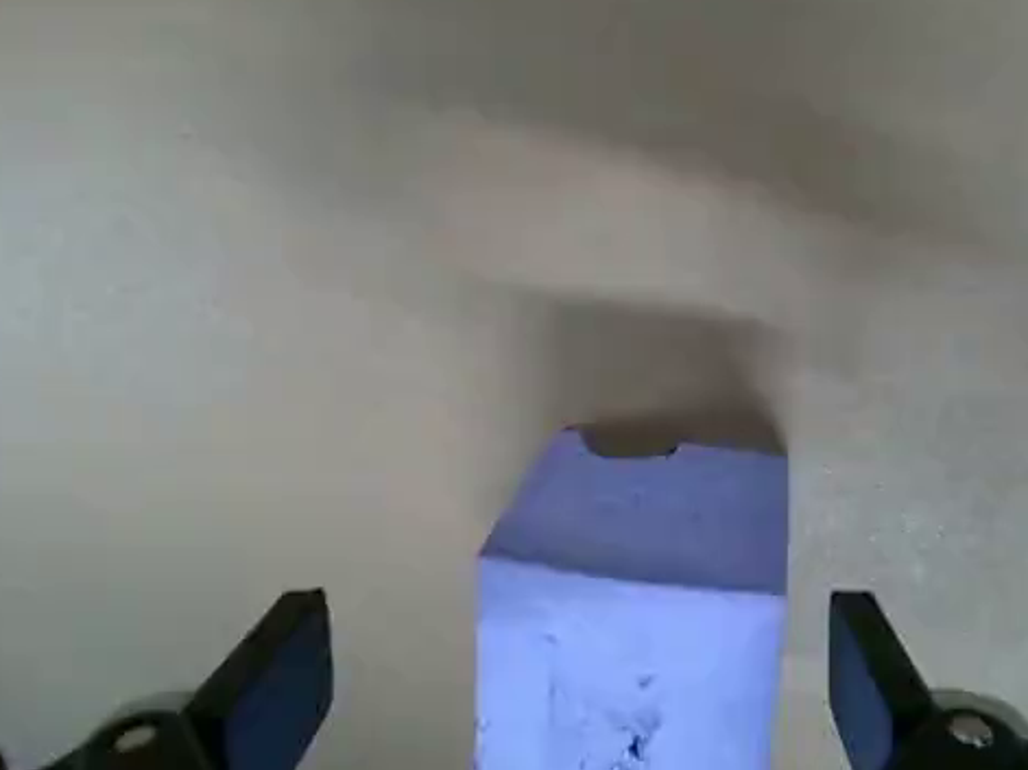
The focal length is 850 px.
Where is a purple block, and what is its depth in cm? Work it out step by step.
Location: (634, 668)
Opposite edges: (476, 618), (781, 626)
Size in the image = √((781 - 476)² + (626 - 618)²) = 305 px
Physical size ≈ 5.3 cm
Distance from the camera = focal length × physical size / size in the image = 850 × 5.3 / 305 = 14.8 cm
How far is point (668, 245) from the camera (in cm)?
19.5
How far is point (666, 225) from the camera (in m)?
0.194
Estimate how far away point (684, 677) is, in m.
0.143
